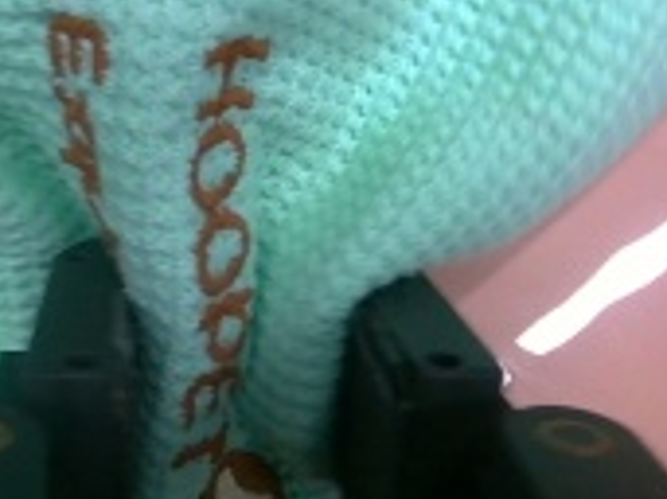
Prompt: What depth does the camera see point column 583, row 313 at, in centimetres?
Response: 13.4 cm

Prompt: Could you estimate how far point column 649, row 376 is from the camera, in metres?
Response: 0.137 m

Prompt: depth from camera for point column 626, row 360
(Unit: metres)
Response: 0.136 m

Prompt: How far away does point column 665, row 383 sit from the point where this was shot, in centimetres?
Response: 13.7 cm

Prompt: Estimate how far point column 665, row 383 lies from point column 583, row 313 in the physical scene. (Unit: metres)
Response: 0.017 m

